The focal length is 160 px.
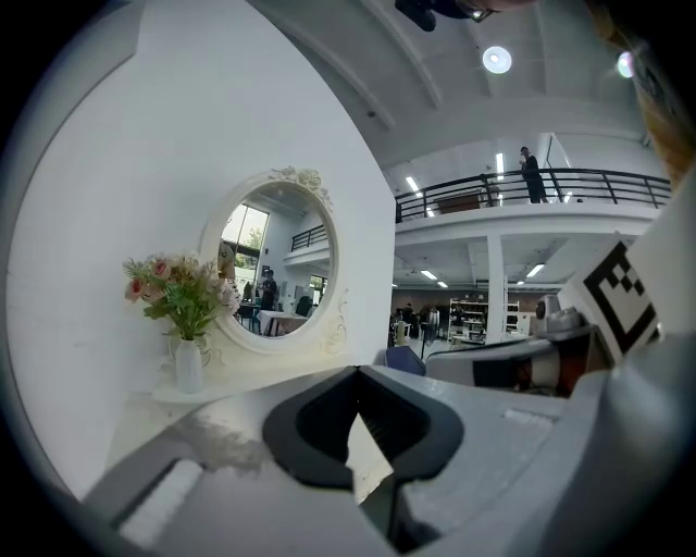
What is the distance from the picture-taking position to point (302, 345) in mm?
578

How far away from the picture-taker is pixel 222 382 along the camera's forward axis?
33.9cm

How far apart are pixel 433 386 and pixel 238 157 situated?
26.90 inches

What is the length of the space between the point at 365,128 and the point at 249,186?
14.540 ft

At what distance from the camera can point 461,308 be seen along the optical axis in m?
4.85

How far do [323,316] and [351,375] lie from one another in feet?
1.89

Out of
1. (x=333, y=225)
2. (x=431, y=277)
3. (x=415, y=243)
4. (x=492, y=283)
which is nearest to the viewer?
(x=333, y=225)

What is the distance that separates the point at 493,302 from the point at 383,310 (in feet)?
6.54

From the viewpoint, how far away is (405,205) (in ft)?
11.21

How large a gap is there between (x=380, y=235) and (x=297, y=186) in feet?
2.12

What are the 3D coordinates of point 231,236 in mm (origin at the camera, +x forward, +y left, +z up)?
(409, 352, 131)

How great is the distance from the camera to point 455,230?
96.42 inches

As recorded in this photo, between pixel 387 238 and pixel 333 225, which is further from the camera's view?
pixel 387 238

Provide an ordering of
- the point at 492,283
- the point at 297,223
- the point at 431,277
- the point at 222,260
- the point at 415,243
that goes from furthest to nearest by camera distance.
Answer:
the point at 431,277
the point at 415,243
the point at 492,283
the point at 297,223
the point at 222,260

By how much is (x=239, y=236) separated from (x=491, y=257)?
114.89 inches

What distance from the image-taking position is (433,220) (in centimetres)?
266.0

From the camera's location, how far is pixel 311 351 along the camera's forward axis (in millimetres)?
616

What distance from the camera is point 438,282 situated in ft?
16.75

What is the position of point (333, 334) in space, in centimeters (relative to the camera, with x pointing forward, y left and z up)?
(69.4, 7.9, -23.3)

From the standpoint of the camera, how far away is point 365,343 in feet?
2.98

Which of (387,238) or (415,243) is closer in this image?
(387,238)

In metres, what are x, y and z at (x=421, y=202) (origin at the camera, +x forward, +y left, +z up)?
(3.177, -1.505, 1.690)

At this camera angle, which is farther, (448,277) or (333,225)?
(448,277)
